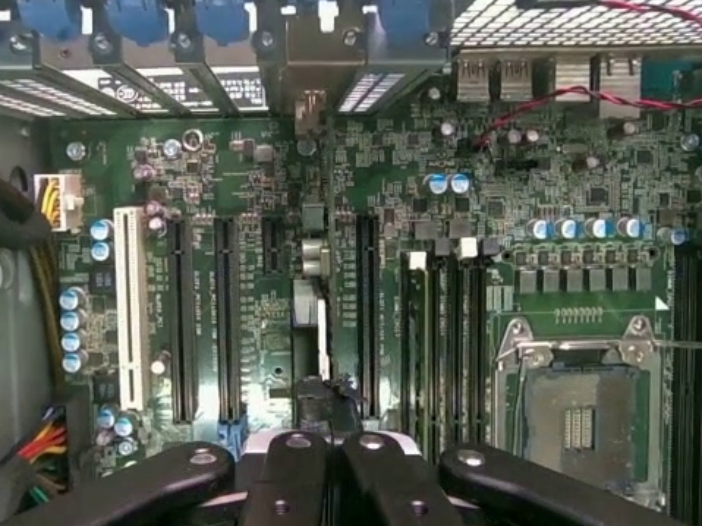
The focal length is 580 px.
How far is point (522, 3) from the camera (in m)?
0.125
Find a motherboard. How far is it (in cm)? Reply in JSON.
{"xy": [466, 271], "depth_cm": 25.4}
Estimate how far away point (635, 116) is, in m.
0.225
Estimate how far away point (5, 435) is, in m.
0.219
